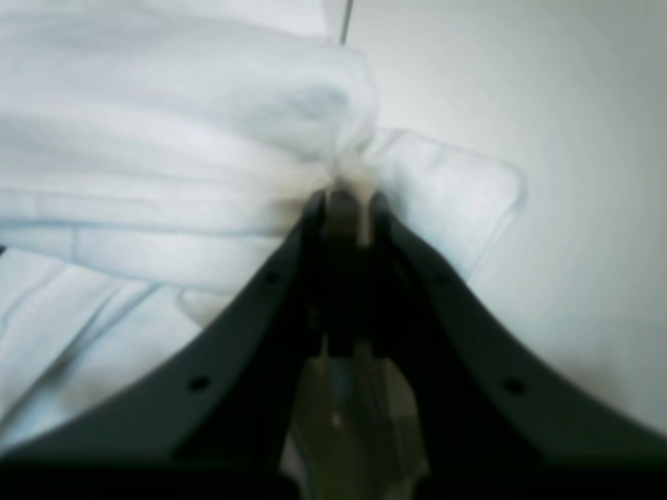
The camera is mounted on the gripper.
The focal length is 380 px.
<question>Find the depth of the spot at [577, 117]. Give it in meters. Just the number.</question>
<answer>0.116</answer>
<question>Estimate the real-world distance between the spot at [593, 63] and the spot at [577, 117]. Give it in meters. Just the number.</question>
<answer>0.017</answer>
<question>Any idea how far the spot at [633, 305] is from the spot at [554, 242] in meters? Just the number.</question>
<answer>0.034</answer>
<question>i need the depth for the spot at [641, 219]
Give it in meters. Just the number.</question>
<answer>0.117</answer>
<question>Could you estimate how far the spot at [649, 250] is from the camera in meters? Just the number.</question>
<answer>0.117</answer>
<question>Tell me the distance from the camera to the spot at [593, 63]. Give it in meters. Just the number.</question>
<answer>0.114</answer>
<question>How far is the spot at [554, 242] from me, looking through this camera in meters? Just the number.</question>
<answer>0.121</answer>
